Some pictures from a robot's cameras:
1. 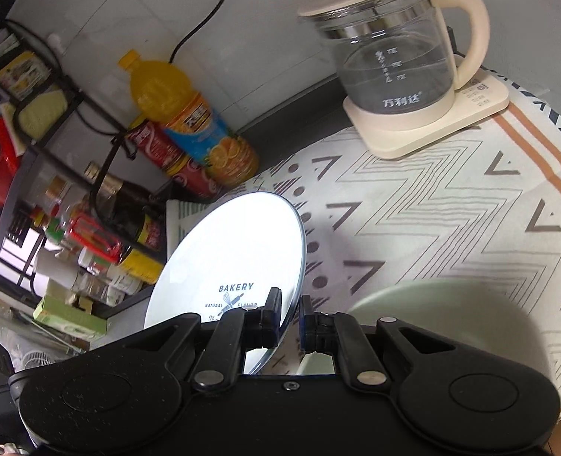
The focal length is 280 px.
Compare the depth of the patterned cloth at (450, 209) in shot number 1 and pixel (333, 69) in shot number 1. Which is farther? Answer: pixel (333, 69) in shot number 1
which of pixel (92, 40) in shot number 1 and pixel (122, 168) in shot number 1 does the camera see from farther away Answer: pixel (122, 168) in shot number 1
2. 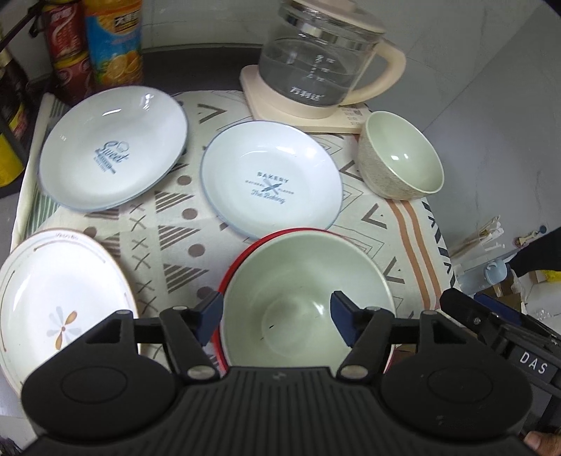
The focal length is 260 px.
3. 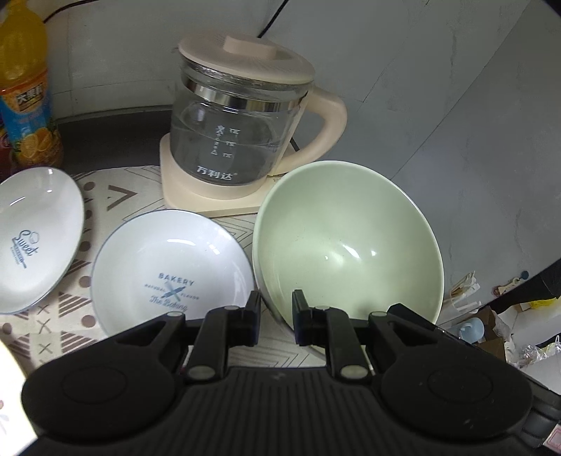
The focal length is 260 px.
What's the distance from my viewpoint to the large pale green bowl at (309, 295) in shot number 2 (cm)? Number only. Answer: 24.7
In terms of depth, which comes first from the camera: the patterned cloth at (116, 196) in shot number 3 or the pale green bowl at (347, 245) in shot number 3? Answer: pale green bowl
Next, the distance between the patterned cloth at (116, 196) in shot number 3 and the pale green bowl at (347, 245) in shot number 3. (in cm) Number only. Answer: 28.4
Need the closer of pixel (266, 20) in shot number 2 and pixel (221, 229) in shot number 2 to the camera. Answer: pixel (221, 229) in shot number 2
